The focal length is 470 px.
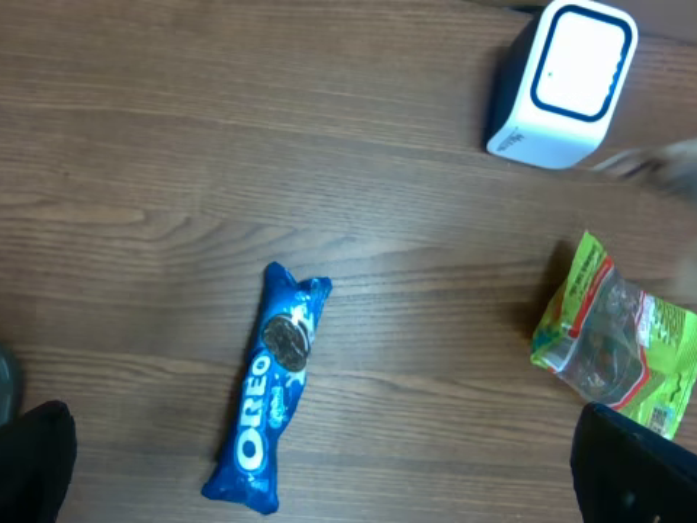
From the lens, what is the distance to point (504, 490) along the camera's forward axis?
43.7 cm

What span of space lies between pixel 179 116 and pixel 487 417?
1.292 ft

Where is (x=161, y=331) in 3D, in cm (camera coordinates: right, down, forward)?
(-16.1, 6.1, 39.4)

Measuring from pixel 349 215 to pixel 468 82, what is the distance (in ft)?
0.605

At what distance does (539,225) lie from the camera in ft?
1.553

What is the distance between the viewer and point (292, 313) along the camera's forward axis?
0.386 m

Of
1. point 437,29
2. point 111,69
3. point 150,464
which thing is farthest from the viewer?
point 437,29

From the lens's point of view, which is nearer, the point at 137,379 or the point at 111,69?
the point at 137,379

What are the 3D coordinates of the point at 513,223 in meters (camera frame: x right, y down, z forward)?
(0.159, -0.037, 0.468)

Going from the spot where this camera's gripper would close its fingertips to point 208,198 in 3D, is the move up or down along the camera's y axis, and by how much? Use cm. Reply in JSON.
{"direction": "up", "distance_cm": 9.1}

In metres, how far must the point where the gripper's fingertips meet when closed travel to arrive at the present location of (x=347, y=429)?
0.341

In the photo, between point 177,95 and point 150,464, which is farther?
point 177,95

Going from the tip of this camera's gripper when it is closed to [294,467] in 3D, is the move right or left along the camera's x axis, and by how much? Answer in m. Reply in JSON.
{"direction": "left", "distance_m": 0.040}

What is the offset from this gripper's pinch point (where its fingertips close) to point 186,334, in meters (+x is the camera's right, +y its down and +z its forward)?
(-0.133, 0.029, 0.303)

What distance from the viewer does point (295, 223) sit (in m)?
0.428

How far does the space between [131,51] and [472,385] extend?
0.438 metres

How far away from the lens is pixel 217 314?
0.405 metres

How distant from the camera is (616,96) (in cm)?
42.0

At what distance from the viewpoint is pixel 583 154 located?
0.443 metres

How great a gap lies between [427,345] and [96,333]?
0.291 meters

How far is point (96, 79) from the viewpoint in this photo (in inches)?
16.05

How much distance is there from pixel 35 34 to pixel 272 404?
1.271 feet

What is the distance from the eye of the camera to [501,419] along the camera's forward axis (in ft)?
1.457

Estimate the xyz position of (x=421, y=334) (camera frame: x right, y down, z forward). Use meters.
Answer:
(0.066, 0.067, 0.438)

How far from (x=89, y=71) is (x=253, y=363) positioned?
11.77 inches

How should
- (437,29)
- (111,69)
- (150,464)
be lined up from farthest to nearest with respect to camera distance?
(437,29)
(111,69)
(150,464)

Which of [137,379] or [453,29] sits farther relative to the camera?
[453,29]
